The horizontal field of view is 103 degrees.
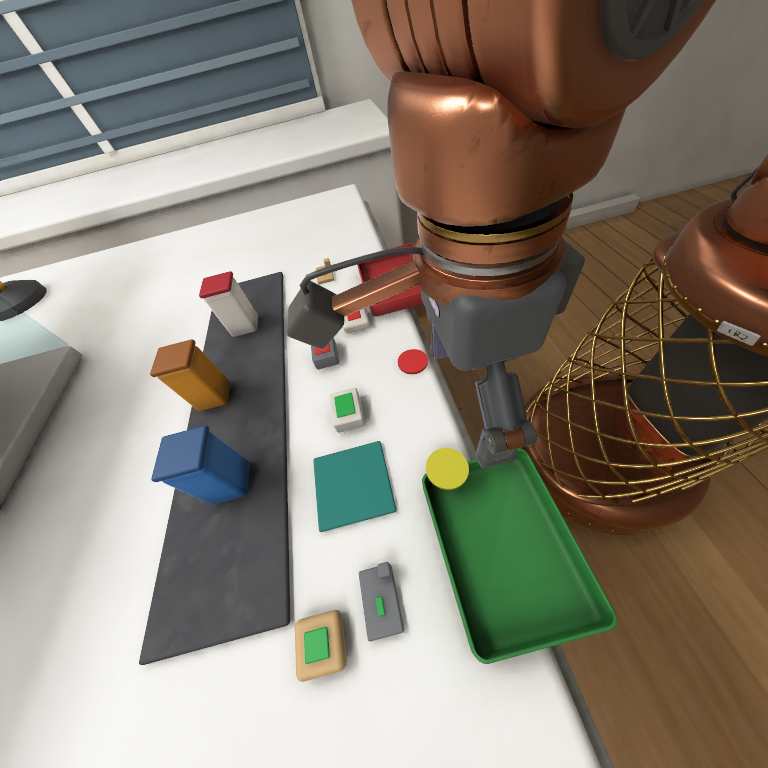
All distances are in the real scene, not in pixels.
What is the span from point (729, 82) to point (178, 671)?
315.5 centimetres

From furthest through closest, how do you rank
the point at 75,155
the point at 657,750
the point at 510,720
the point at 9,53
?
the point at 75,155, the point at 9,53, the point at 657,750, the point at 510,720

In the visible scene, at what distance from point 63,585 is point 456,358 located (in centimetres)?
51.4

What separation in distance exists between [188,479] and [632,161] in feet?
9.111

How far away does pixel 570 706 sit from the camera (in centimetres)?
24.1

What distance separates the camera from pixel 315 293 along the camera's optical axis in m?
0.154

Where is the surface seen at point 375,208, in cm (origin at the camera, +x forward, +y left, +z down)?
(123.6, 3.4, -70.9)

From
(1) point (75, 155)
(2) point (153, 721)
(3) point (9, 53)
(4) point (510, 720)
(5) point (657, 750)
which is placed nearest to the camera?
(4) point (510, 720)

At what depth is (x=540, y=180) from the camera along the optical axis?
96 millimetres

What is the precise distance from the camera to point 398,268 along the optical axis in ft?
0.505

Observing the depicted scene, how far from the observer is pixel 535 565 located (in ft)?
0.963

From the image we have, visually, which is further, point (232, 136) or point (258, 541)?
point (232, 136)

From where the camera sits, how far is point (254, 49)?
114.4cm

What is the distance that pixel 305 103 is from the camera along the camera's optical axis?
1.298 m

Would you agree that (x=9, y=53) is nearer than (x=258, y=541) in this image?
No

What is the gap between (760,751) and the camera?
73.0 centimetres

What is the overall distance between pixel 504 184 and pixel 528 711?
14.19 inches

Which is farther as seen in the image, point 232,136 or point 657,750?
point 232,136

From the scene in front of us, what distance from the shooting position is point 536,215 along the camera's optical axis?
4.43 inches

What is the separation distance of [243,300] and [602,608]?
602 millimetres

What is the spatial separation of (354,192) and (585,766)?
41.96 inches

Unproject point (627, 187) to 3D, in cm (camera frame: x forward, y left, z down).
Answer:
(202.2, -161.0, -129.9)

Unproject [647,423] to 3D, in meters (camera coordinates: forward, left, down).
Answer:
(0.997, -0.859, 0.129)
